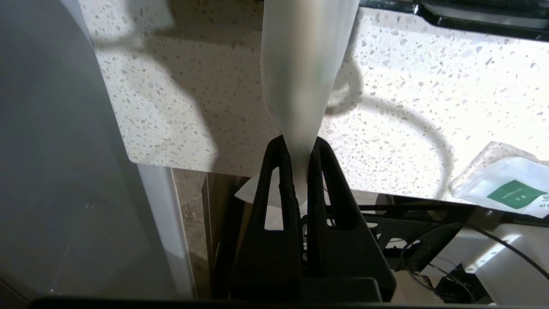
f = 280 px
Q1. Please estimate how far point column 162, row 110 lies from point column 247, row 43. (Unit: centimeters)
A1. 8.8 cm

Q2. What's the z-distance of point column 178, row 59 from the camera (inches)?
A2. 7.4 in

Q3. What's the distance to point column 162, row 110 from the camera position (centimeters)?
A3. 21.8 cm

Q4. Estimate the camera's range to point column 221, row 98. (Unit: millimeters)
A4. 208 mm

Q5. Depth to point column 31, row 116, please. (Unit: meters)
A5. 0.922 m

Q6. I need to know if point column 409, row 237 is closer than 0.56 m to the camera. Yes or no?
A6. yes

